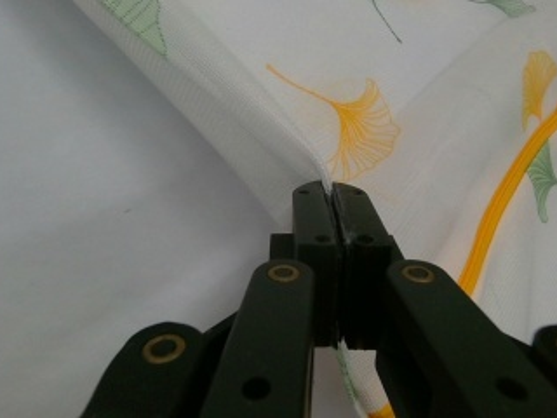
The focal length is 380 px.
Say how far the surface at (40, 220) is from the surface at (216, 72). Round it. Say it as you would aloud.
Three inches
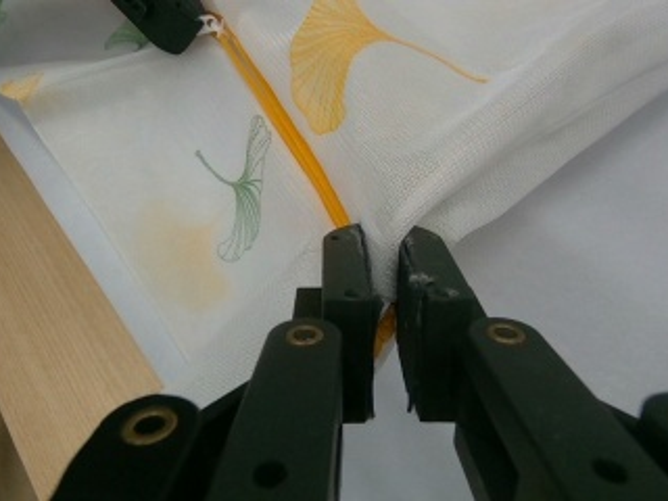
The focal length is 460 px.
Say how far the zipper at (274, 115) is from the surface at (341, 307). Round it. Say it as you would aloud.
Five inches
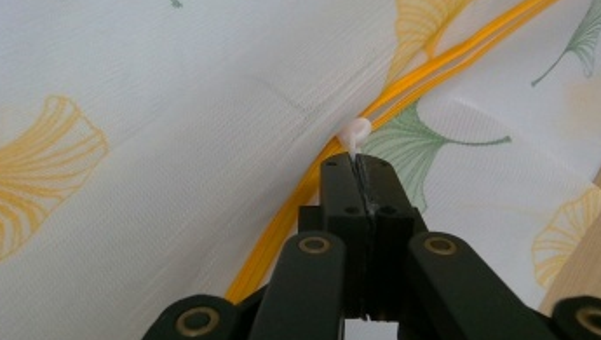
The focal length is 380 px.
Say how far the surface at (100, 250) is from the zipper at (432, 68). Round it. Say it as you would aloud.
Five inches
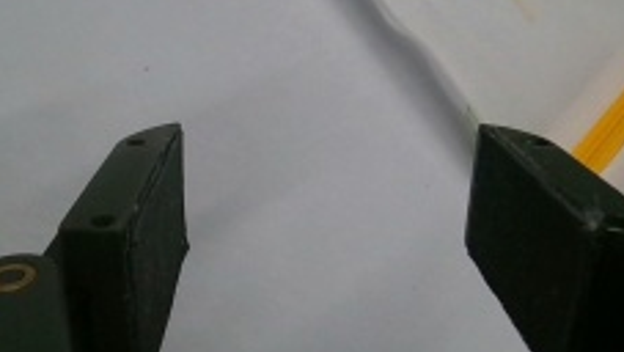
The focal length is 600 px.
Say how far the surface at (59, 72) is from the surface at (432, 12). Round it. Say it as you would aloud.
Five inches
